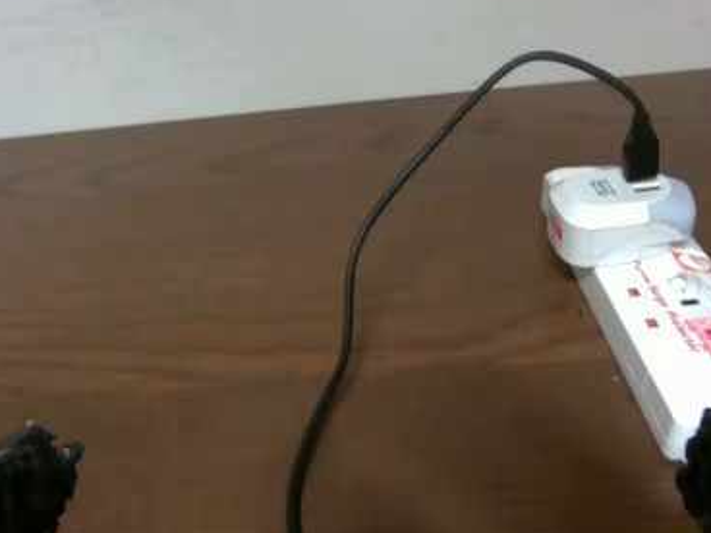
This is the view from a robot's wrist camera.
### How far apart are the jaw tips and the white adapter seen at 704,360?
around 22.6cm

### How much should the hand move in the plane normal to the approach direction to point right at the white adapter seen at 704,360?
14.7cm right, 8.1cm down

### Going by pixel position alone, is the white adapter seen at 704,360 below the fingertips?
no

